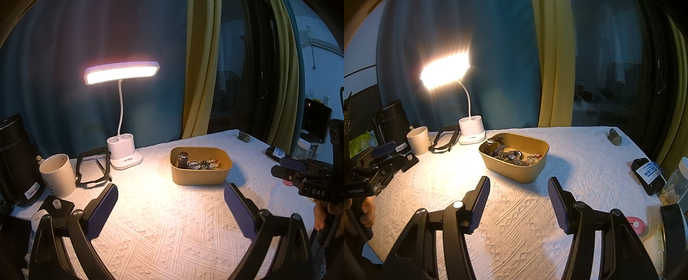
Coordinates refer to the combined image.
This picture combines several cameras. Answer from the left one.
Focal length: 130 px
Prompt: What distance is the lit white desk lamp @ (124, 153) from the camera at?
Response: The lit white desk lamp @ (124, 153) sits about 0.415 meters away.

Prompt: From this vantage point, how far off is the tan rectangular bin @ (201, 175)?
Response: It's about 0.307 meters away.

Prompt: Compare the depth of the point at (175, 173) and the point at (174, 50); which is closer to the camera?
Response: The point at (175, 173) is closer.

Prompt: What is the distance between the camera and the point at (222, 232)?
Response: 0.203 meters or so.

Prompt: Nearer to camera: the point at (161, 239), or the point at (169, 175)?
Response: the point at (161, 239)

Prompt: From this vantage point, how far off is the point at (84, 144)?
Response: 0.407 meters.

